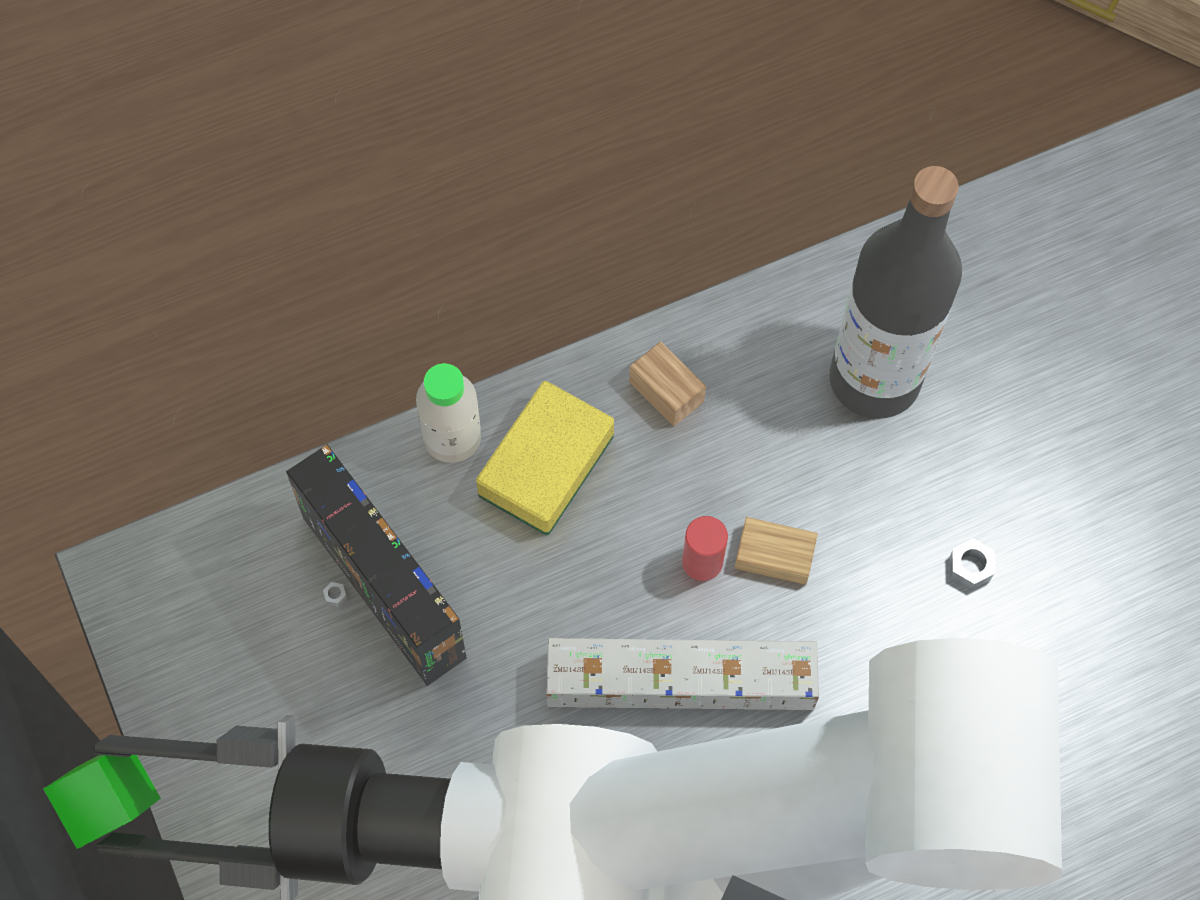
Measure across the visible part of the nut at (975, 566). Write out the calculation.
Physical size ≈ 3.7 cm
Edges: (951, 552), (992, 576)
Size in pixels = √((992 − 951)² + (576 − 552)²) = 48 px
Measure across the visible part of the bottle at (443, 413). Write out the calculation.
Physical size ≈ 4.5 cm
Edges: (419, 417), (477, 408)
Size in pixels = √((477 − 419)² + (417 − 408)²) = 59 px
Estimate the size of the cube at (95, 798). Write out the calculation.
Physical size ≈ 6.0 cm
Edges: (60, 818), (145, 770)
Size in pixels = √((145 − 60)² + (818 − 770)²) = 98 px
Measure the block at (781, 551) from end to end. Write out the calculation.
Physical size ≈ 5.7 cm
Edges: (740, 542), (812, 558)
Size in pixels = √((812 − 740)² + (558 − 542)²) = 74 px
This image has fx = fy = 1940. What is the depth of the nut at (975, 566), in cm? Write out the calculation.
Distance = focal length × physical size / size in pixels = 1940 × 3.7 / 48 = 149.5 cm
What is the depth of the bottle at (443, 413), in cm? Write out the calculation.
Distance = focal length × physical size / size in pixels = 1940 × 4.5 / 59 = 148.0 cm
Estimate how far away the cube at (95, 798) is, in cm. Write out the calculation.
Distance = focal length × physical size / size in pixels = 1940 × 6.0 / 98 = 118.8 cm
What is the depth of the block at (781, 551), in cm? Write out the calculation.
Distance = focal length × physical size / size in pixels = 1940 × 5.7 / 74 = 149.4 cm
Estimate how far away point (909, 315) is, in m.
1.41
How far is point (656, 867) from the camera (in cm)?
111.2
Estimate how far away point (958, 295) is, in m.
1.62
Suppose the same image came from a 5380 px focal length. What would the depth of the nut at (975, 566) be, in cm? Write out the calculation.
Distance = focal length × physical size / size in pixels = 5380 × 3.7 / 48 = 414.7 cm
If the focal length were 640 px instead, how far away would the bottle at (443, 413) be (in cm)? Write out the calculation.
Distance = focal length × physical size / size in pixels = 640 × 4.5 / 59 = 48.8 cm
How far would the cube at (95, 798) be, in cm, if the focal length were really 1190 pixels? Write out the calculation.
Distance = focal length × physical size / size in pixels = 1190 × 6.0 / 98 = 72.9 cm
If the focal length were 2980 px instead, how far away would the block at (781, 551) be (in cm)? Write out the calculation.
Distance = focal length × physical size / size in pixels = 2980 × 5.7 / 74 = 229.5 cm
